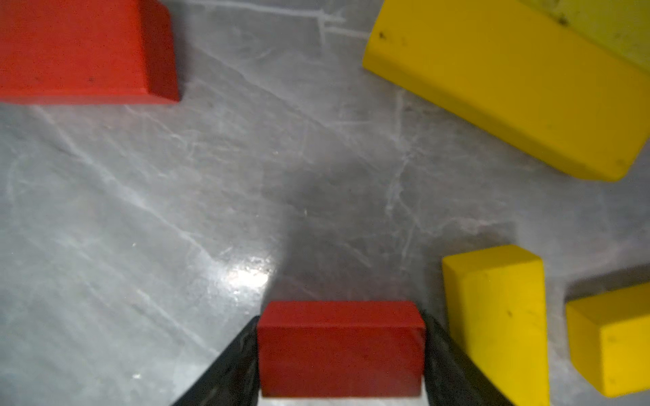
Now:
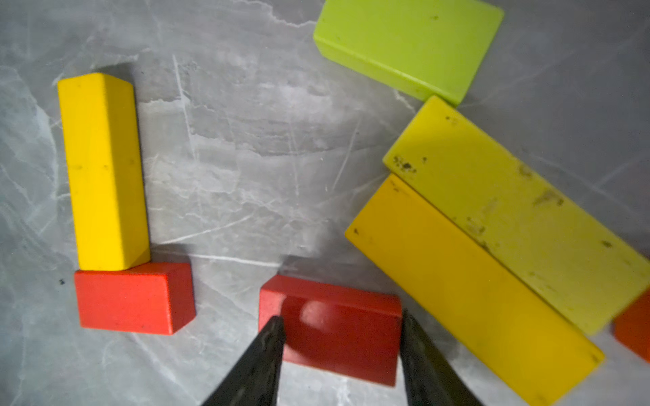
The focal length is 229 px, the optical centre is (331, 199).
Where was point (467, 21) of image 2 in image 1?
out of view
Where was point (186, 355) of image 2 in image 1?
[163, 165]
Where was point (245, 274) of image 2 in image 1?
[263, 31]
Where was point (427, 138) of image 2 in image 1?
out of view
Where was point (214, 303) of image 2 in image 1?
[211, 79]
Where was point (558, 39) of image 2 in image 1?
out of view
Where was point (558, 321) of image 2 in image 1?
out of view
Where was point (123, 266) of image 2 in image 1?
out of view
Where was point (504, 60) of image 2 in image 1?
out of view
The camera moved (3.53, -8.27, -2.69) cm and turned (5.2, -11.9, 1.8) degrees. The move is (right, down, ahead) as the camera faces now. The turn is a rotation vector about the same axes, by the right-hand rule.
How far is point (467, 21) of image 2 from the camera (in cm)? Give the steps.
Match in image 1: out of view, so can't triangulate
Estimated depth ≈ 7.7 cm
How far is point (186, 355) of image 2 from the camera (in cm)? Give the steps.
Match in image 1: (163, 165)
Lens distortion: small, but non-square pixels can throw off triangulation
Estimated depth ≈ 12.6 cm
